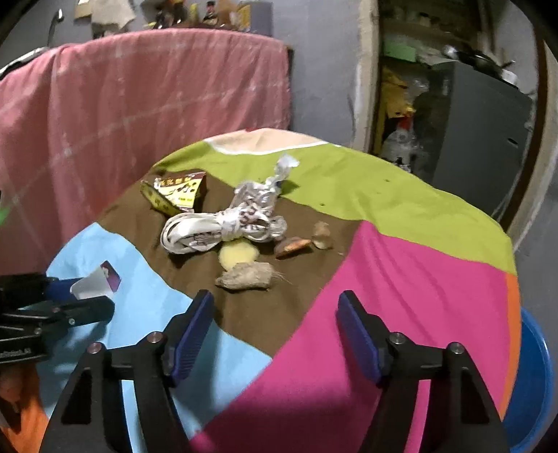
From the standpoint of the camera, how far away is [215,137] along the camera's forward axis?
1.039 feet

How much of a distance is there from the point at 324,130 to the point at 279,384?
72.3 centimetres

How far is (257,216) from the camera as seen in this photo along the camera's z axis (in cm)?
16.2

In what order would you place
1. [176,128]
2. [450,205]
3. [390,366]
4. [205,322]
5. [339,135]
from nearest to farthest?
1. [390,366]
2. [205,322]
3. [450,205]
4. [176,128]
5. [339,135]

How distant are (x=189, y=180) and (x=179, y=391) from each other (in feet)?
0.628

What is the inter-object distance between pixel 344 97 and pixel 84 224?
2.334 feet

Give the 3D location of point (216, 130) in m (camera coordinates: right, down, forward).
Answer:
(-0.121, -0.191, 0.400)

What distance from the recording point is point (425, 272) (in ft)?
0.483

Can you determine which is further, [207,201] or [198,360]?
[207,201]

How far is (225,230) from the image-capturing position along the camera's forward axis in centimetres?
15.8

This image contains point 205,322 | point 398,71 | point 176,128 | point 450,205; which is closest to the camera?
point 205,322

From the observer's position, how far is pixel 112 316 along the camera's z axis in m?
0.116

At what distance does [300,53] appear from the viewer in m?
0.540

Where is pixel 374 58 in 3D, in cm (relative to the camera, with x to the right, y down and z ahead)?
(28.7, -50.3, 47.6)

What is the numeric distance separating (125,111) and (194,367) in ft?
1.050

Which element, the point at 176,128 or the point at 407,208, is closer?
the point at 407,208

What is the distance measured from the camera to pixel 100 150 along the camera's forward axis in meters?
0.211

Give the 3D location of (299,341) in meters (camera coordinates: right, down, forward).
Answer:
(0.012, 0.064, 0.112)

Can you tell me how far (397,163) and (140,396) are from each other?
5.332 feet

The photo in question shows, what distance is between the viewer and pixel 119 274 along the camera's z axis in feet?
0.472

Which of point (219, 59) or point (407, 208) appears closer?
point (407, 208)

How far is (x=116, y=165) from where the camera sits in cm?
24.5

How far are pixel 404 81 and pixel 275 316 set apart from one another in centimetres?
182.1
